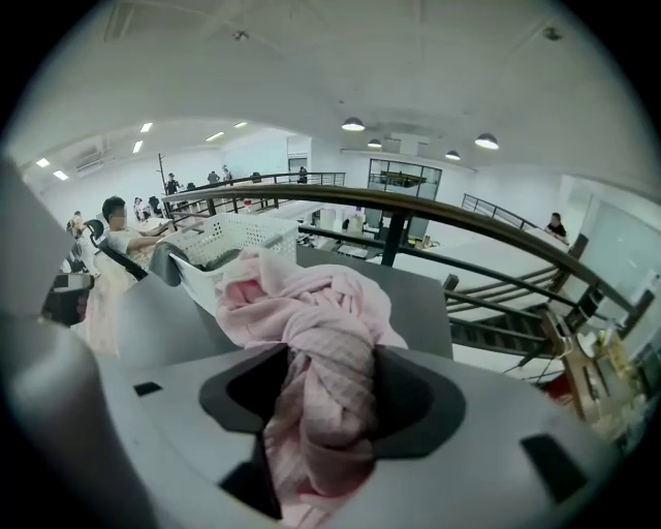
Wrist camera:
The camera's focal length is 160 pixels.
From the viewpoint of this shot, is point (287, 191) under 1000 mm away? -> Yes
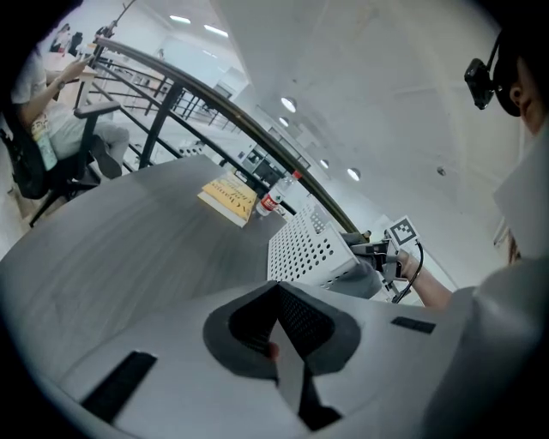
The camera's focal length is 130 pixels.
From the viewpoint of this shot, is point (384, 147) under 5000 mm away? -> Yes
